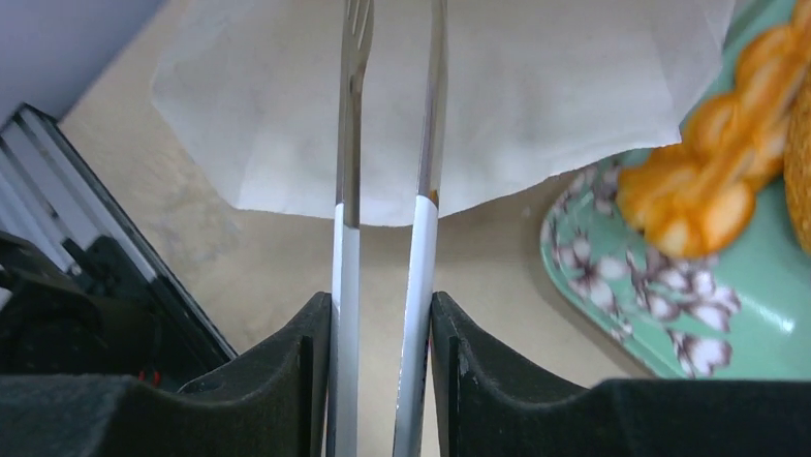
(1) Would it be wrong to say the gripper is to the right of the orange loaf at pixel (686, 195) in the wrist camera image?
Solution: Yes.
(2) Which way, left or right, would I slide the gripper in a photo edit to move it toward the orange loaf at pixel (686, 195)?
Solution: Right.
